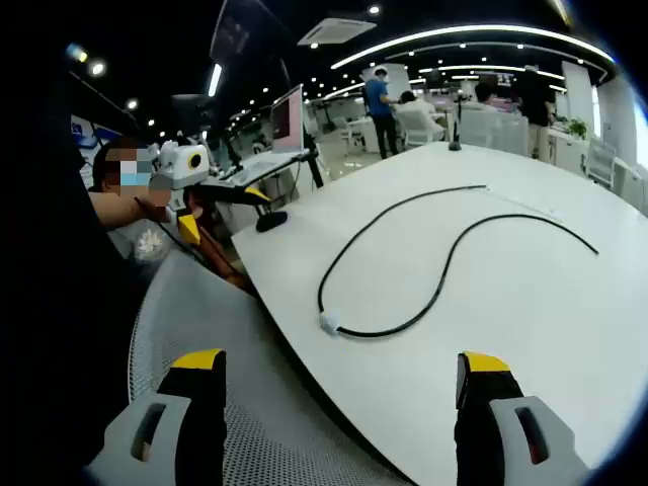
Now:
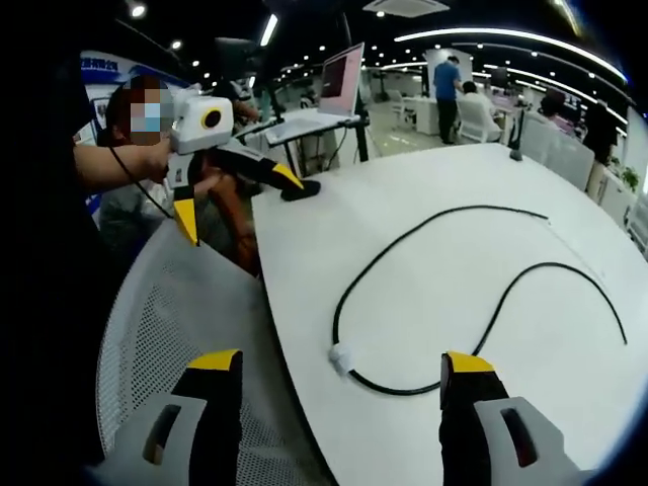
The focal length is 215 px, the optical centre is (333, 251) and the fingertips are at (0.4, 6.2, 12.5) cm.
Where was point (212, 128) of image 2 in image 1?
[195, 168]
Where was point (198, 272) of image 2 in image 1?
[204, 288]
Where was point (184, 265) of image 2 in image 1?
[192, 283]
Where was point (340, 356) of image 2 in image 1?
[328, 319]
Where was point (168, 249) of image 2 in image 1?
[178, 270]
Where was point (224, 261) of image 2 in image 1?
[222, 281]
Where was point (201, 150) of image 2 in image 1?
[189, 186]
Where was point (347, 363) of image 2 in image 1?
[335, 323]
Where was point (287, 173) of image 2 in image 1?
[257, 193]
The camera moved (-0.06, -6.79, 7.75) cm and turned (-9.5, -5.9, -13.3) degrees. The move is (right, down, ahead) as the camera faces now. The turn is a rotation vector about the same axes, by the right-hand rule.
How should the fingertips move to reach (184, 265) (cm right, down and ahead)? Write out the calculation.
In image 1: (192, 283)
Lens distortion: too large to triangulate
Depth ≈ 22.3 cm
Right of the camera ≈ -18.8 cm
Down from the camera ≈ 1.8 cm
Offset = (right, down, depth) - fingertips = (-18.8, 1.8, 22.3) - (0.4, 6.2, 12.5) = (-19.2, -4.4, 9.8) cm
Between the fingers? no
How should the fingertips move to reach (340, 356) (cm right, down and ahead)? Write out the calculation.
In image 1: (328, 319)
Lens distortion: too large to triangulate
Depth ≈ 21.0 cm
Right of the camera ≈ 0.8 cm
Down from the camera ≈ 11.3 cm
Offset = (right, down, depth) - fingertips = (0.8, 11.3, 21.0) - (0.4, 6.2, 12.5) = (0.4, 5.1, 8.5) cm
Between the fingers? no
